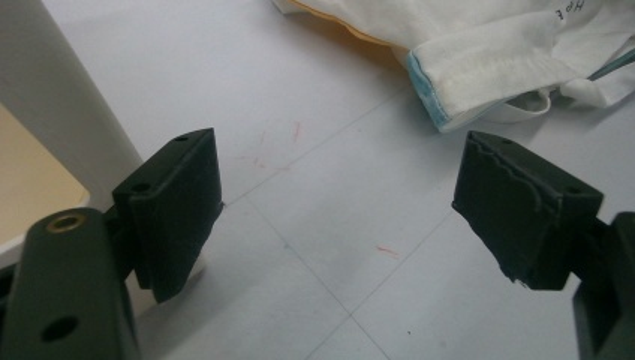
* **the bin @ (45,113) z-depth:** 73 mm
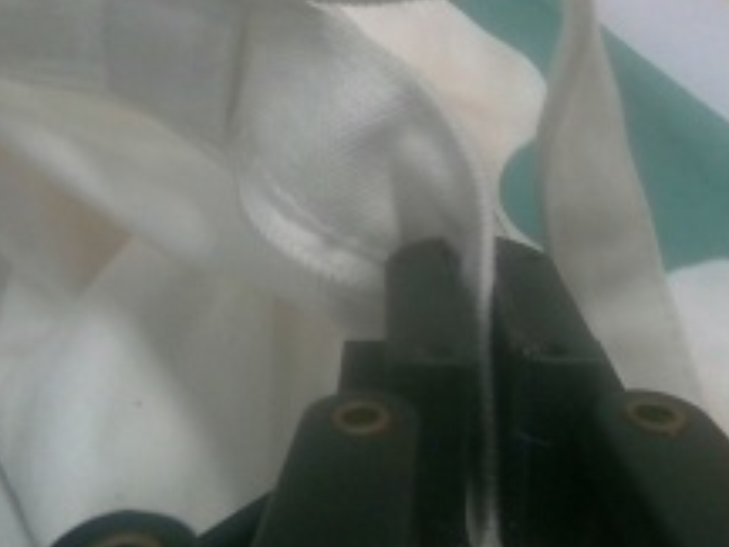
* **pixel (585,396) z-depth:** 75 mm
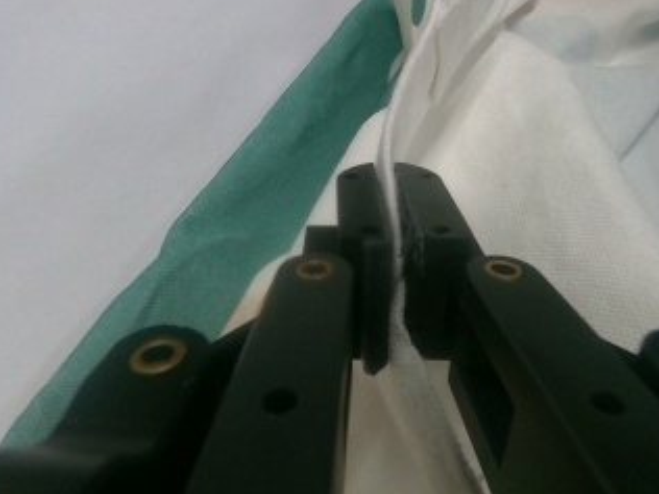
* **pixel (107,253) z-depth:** 154 mm
